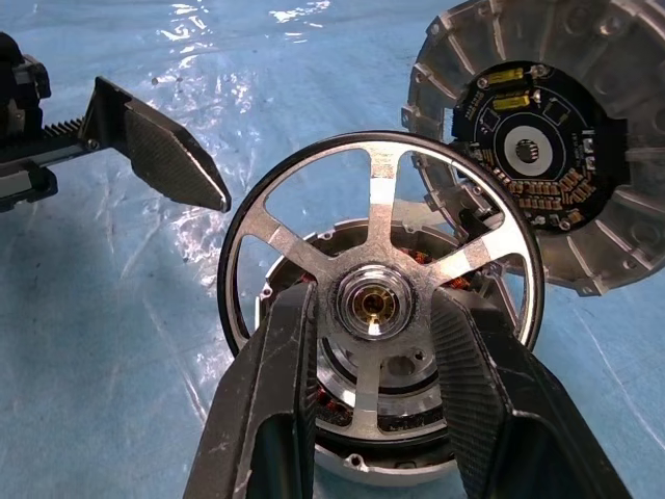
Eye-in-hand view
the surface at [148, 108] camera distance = 15.0 centimetres.
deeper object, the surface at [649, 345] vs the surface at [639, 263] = The surface at [649, 345].
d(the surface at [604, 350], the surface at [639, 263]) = 8.2 centimetres.
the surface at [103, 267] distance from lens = 19.8 centimetres.
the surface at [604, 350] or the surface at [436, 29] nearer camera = The surface at [436, 29].
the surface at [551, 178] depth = 11.8 centimetres.
